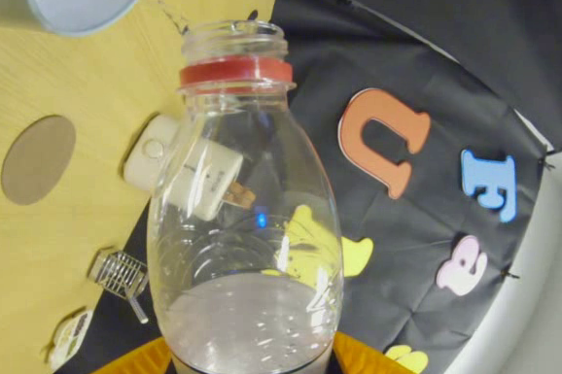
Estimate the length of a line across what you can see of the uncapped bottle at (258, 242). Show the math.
Physical size ≈ 5.8 cm
Endpoints: (148, 242), (340, 242)
Size in the image = 340 - 148 = 192 px
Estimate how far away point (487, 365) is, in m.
1.197
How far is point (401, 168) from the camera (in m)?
0.931
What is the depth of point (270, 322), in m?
0.086
